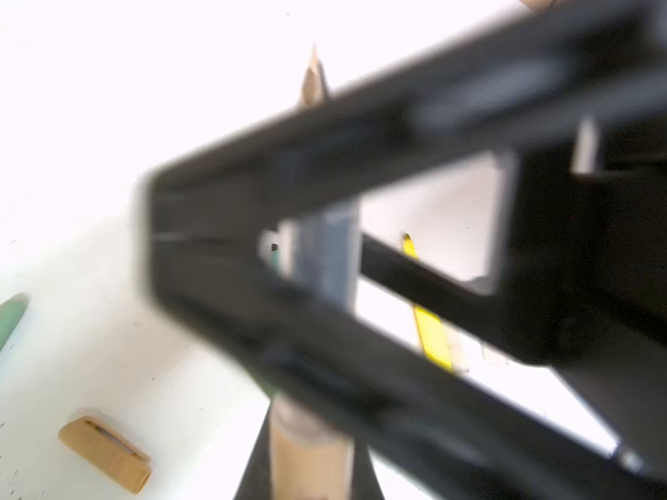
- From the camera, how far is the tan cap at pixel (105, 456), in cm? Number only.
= 19.3
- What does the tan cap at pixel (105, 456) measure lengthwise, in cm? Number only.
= 5.8
